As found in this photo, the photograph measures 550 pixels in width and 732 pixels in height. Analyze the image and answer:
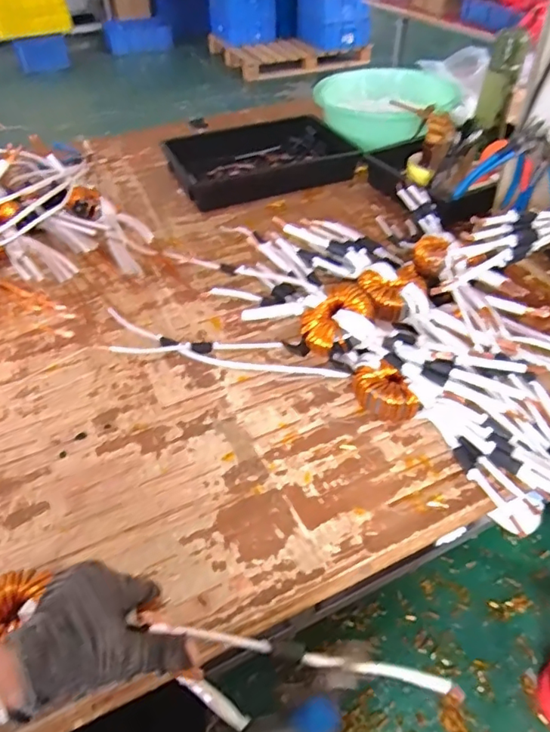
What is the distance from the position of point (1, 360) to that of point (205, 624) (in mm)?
459

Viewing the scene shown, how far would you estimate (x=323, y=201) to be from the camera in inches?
40.19

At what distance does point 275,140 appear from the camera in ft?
3.962

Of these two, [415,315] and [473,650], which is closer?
[415,315]

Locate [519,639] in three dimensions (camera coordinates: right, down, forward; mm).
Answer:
(514, 576, 1096)

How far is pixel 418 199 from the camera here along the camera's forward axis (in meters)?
0.843

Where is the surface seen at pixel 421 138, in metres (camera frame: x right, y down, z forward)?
(0.281, -0.438, 1.002)

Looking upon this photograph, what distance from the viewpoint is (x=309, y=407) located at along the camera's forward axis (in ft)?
2.107

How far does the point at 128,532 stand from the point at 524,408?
0.442 meters

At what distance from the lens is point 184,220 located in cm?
98.5

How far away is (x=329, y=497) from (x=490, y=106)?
2.918ft

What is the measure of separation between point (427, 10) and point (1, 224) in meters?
2.191

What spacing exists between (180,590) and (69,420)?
0.855 feet

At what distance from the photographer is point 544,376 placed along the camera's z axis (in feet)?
2.195

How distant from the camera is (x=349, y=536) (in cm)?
51.4

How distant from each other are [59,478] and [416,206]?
661mm

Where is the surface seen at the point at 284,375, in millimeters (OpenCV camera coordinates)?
(12, 12, 683)

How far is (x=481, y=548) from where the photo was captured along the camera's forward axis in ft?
4.028

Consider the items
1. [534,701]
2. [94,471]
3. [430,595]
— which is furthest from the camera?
[430,595]

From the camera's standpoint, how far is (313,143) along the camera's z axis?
47.59 inches

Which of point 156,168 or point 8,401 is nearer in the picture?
point 8,401

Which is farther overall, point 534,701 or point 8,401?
point 534,701

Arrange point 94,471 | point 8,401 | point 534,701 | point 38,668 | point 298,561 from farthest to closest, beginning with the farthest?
point 534,701, point 8,401, point 94,471, point 298,561, point 38,668
